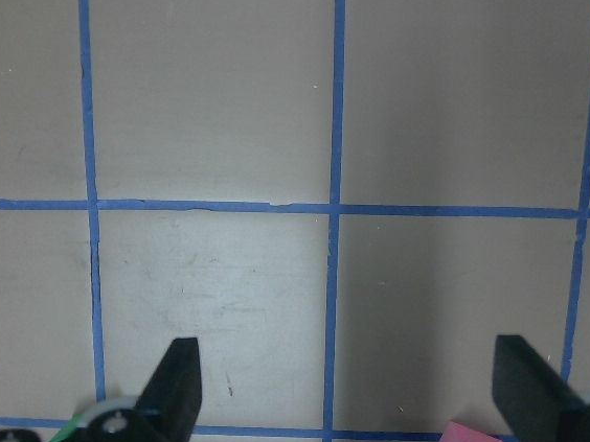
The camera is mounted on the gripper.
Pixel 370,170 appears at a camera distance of 18.4 in.
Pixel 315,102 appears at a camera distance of 18.1 in.
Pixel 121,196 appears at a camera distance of 19.1 in.
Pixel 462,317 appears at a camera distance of 18.9 in.
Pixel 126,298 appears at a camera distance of 19.6 in.
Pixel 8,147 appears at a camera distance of 19.1 in.
